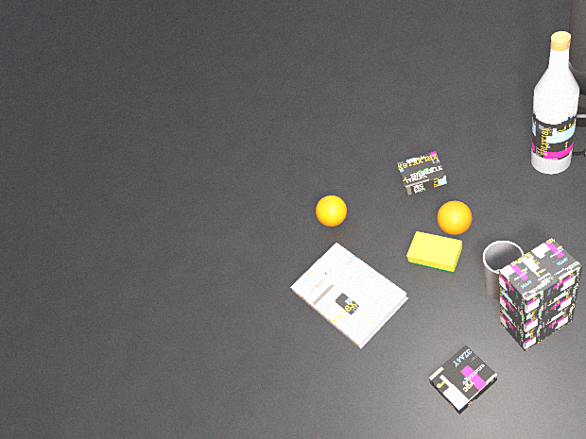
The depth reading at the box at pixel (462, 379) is 897 millimetres.
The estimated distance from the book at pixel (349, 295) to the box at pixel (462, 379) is 261 millimetres.
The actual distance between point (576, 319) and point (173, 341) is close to 746 millimetres.
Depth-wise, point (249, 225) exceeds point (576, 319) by 343 millimetres.
